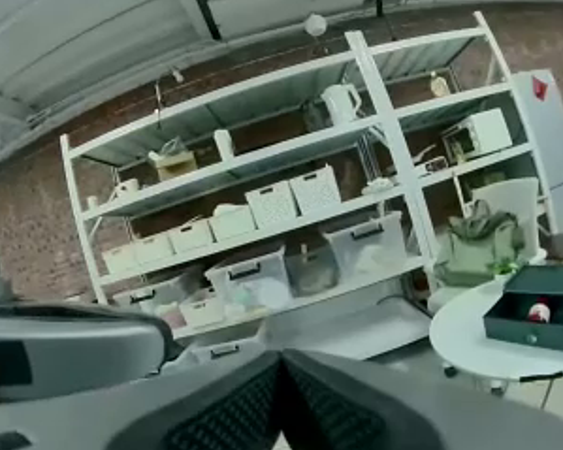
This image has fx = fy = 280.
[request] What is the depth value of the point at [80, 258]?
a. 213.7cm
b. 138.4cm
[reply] a
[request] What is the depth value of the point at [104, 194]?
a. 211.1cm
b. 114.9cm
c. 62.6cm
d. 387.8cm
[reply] a
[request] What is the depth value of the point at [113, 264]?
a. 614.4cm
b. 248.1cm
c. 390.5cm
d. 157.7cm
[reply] d
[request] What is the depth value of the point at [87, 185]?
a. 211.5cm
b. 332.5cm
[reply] a
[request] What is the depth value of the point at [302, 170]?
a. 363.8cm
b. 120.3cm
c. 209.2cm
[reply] c
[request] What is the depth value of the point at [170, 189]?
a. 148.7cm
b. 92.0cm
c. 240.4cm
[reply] a
